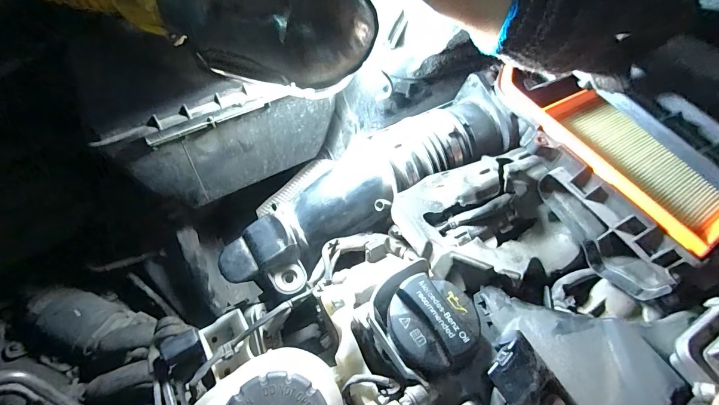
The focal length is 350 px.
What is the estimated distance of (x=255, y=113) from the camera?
0.32 m

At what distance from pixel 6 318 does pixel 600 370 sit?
2.201 ft

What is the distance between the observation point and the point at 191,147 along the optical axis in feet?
1.03

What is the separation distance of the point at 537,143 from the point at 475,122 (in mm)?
60

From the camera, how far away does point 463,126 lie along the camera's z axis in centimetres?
33.5

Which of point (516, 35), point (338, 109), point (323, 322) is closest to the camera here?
point (516, 35)

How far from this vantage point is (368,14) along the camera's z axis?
0.765ft

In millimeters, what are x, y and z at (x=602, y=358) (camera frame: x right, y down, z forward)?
(168, 108, 240)

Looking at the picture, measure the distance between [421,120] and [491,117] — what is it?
70mm

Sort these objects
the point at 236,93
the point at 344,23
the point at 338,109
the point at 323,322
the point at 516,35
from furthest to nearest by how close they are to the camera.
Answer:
the point at 338,109
the point at 323,322
the point at 236,93
the point at 344,23
the point at 516,35

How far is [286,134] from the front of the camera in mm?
373

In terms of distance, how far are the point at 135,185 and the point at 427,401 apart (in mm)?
452

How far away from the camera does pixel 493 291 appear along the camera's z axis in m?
0.26

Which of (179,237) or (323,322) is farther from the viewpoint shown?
(179,237)

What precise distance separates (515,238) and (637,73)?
0.500 feet

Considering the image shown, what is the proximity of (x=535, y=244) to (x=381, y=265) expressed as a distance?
0.467 feet

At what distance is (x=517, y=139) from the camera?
34.6 cm

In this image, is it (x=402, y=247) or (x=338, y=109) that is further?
(x=338, y=109)

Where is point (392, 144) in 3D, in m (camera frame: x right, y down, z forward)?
(0.029, -0.052, 0.313)

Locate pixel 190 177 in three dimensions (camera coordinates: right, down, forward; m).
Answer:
(-0.170, -0.025, 0.348)

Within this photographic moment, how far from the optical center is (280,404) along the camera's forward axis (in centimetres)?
21.4

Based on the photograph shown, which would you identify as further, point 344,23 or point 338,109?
point 338,109

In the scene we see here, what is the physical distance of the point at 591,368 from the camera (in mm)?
235
